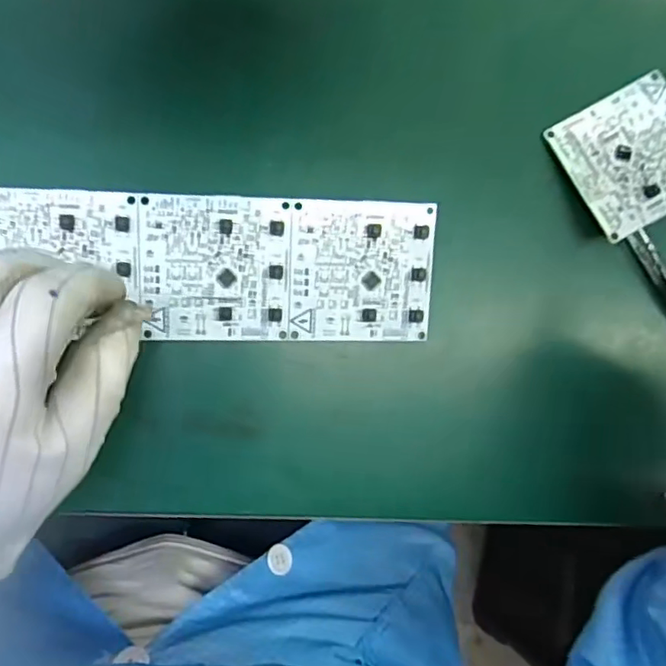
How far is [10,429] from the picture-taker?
184 mm

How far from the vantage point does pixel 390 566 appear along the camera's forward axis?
1.422ft

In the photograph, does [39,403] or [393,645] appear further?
[393,645]

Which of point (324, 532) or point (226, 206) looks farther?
point (324, 532)

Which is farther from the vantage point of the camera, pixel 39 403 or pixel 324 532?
pixel 324 532

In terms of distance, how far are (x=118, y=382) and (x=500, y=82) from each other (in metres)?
0.249

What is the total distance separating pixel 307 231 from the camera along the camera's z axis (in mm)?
288

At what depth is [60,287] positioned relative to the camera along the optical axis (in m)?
0.191

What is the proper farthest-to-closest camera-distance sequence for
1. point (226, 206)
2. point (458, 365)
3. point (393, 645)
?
1. point (458, 365)
2. point (393, 645)
3. point (226, 206)

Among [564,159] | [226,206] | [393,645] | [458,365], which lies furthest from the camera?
[458,365]

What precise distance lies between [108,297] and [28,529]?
0.312 ft

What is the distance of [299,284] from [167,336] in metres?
0.068

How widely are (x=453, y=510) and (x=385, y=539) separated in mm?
55

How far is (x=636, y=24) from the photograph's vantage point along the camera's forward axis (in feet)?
1.110

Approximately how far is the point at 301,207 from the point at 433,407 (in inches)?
9.17

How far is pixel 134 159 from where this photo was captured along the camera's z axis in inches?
12.64

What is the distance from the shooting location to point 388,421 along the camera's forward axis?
48.7 centimetres

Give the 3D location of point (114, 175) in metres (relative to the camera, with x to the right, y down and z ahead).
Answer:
(-0.119, -0.085, 0.321)

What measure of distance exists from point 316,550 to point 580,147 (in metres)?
0.289

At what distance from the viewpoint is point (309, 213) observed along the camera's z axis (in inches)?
11.34

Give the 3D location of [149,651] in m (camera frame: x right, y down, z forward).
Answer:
(-0.095, 0.165, 0.286)

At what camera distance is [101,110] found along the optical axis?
31.1 cm

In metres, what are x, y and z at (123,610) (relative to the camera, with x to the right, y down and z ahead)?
(-0.123, 0.163, 0.326)
